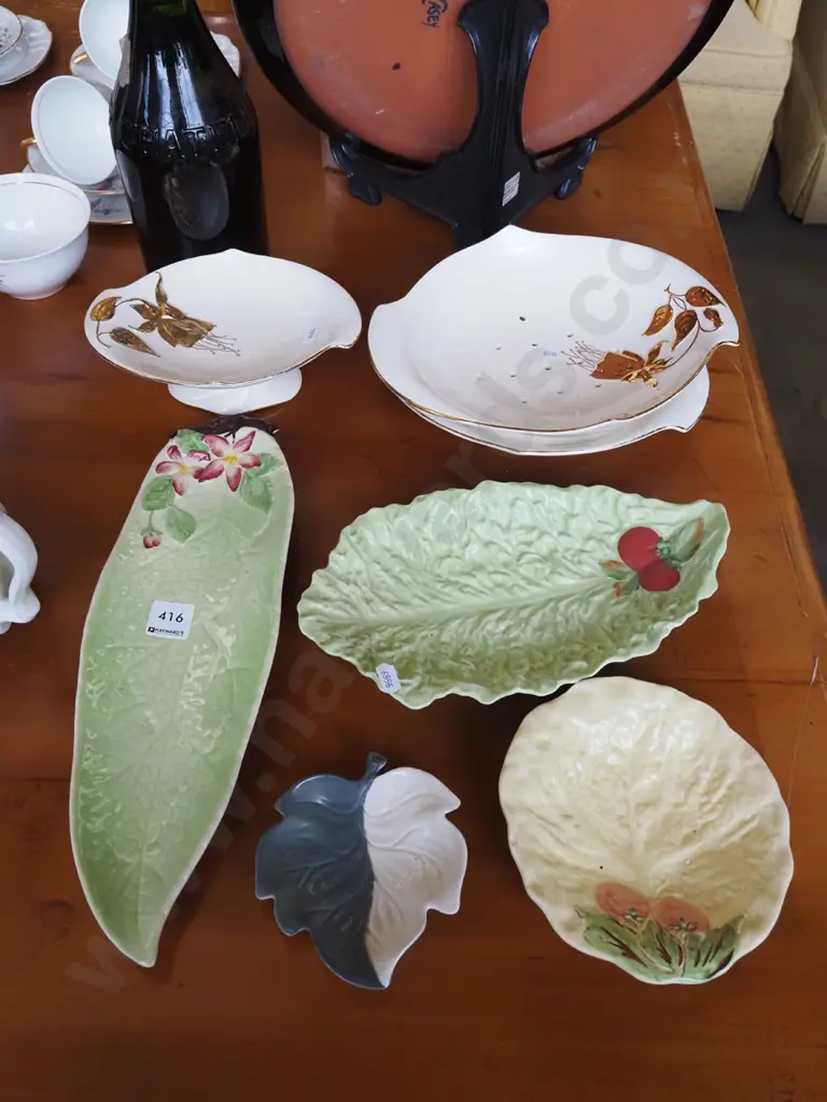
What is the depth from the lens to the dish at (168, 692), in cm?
48.3
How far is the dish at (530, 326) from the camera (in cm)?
59.5
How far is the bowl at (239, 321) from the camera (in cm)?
66.7
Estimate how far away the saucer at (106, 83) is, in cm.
92.1
